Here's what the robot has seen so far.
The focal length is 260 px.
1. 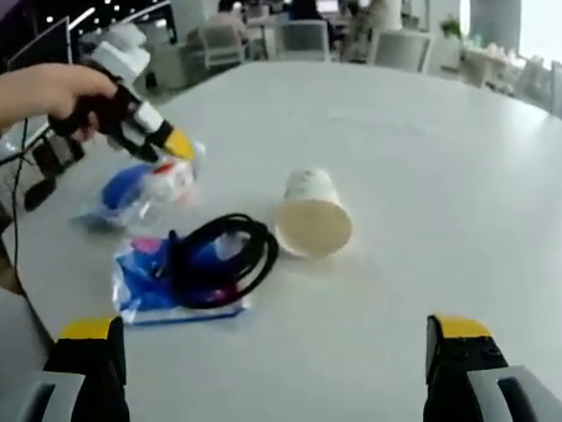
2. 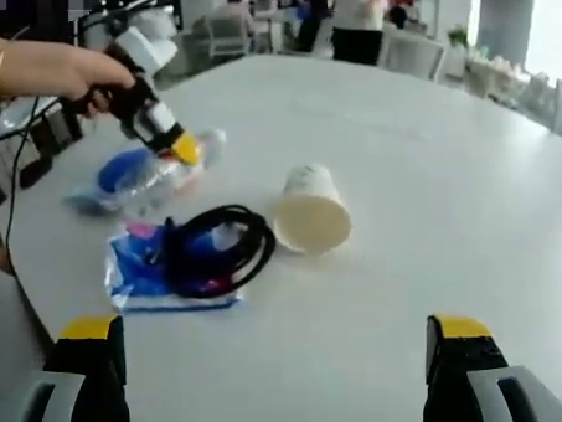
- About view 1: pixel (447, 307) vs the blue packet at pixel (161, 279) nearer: pixel (447, 307)
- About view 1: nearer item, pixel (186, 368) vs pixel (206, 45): pixel (186, 368)
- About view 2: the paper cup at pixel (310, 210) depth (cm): 22.6
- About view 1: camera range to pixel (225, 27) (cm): 231.9
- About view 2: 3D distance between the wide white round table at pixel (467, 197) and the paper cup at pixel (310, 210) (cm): 26.0
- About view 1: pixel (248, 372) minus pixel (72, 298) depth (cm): -4.9
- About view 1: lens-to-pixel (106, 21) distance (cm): 347.9
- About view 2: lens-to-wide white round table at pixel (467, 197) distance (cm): 31.3
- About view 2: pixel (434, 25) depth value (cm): 340.5
